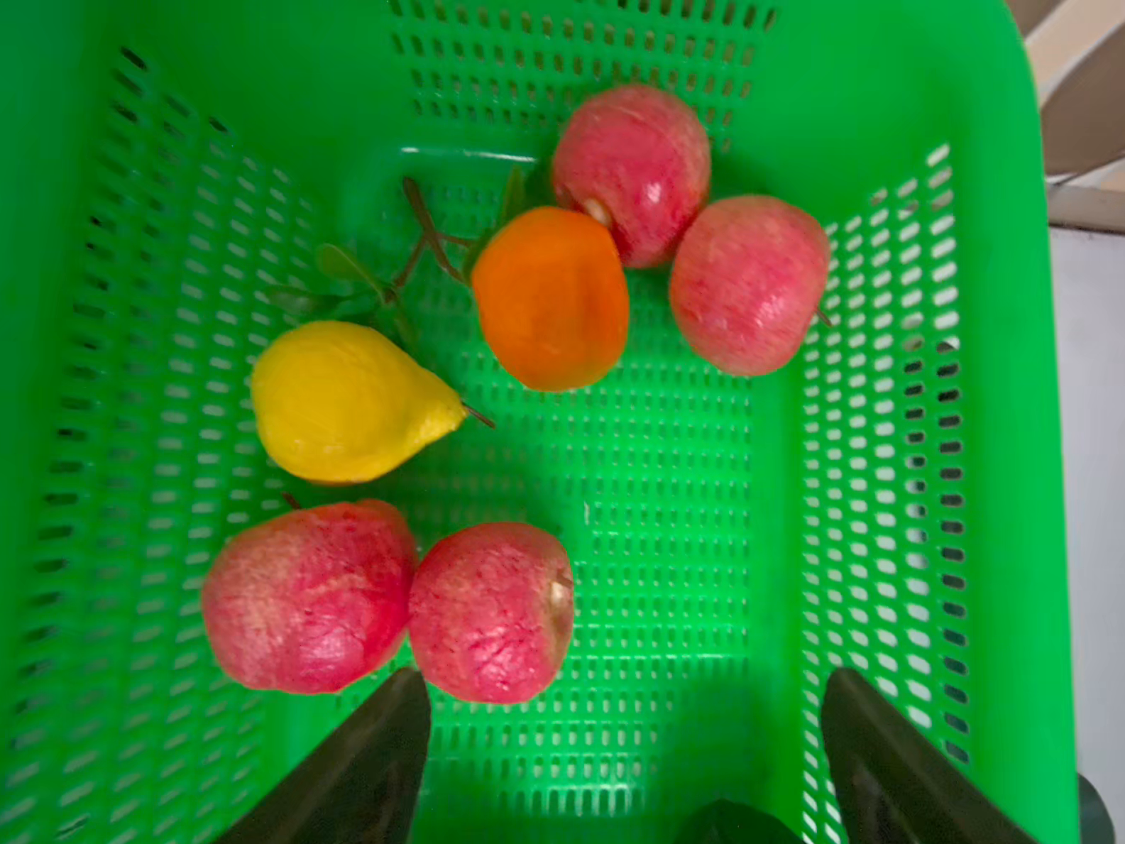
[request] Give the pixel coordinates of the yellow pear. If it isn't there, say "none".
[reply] column 346, row 402
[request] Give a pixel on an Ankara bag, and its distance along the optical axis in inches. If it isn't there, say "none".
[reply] none
